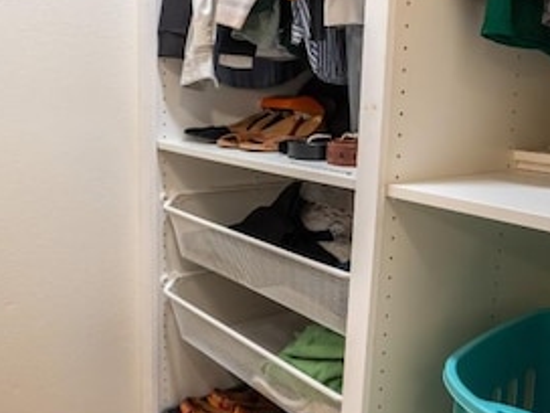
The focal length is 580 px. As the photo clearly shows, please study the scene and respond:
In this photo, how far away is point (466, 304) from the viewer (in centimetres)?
102

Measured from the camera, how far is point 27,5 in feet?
3.90

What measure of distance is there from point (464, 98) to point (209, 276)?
30.8 inches

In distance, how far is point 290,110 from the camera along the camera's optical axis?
4.28 ft

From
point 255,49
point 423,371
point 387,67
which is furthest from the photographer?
point 255,49

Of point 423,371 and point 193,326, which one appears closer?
point 423,371

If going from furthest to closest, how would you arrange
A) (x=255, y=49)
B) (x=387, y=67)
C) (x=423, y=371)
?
(x=255, y=49)
(x=423, y=371)
(x=387, y=67)

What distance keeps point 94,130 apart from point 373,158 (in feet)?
2.47

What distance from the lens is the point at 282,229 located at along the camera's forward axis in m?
1.25

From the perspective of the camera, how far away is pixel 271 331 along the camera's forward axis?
141 cm

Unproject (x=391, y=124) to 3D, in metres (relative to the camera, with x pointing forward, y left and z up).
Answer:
(0.85, -0.16, 0.12)

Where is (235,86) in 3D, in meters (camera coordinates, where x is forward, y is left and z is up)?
(1.32, 0.10, 0.28)

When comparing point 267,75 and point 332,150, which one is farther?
point 267,75

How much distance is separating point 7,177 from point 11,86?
20 cm

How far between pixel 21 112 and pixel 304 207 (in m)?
0.66

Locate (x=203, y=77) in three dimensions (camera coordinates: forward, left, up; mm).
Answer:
(1202, 154, 269)

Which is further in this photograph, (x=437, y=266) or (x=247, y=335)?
(x=247, y=335)

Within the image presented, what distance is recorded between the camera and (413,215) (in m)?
0.90

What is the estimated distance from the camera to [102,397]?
4.85 ft

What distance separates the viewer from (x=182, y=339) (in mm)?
1492

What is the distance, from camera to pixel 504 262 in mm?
1076

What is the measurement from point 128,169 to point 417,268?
0.78m

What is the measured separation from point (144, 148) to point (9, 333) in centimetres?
53
